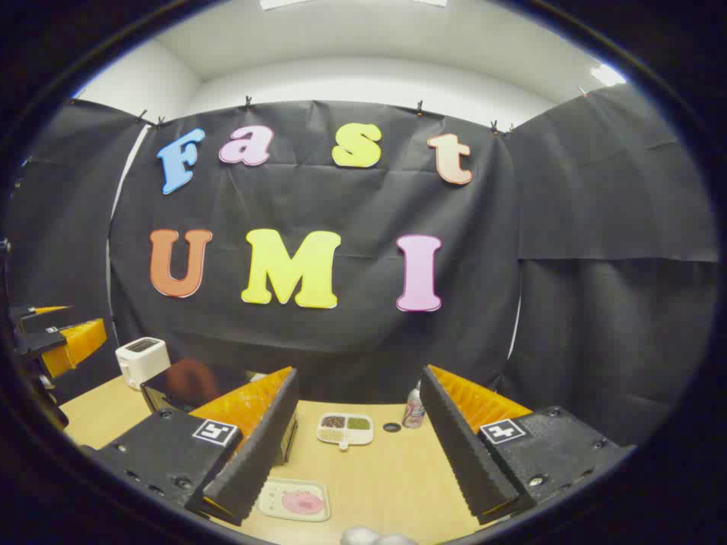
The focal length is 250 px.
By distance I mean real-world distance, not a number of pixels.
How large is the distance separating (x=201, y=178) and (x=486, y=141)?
4.188ft

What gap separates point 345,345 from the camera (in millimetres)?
815

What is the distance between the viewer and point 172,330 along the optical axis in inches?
26.02

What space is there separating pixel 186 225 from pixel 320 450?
3.304 ft

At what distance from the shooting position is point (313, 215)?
82.8cm

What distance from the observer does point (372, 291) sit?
0.825m

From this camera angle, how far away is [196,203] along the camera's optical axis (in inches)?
30.31

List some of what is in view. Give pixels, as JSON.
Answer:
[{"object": "toaster", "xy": [143, 359]}]

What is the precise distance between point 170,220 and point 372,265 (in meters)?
0.868

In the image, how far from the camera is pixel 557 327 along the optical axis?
57.4 centimetres

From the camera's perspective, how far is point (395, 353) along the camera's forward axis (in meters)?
0.821

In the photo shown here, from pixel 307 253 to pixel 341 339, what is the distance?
359mm

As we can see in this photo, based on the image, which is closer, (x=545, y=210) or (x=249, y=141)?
(x=545, y=210)

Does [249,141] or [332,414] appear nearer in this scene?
[332,414]

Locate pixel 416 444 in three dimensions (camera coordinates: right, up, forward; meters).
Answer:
(0.151, -0.529, 0.484)

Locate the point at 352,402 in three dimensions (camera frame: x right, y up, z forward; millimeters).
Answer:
(-39, -571, 812)

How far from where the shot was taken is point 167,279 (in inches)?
29.37
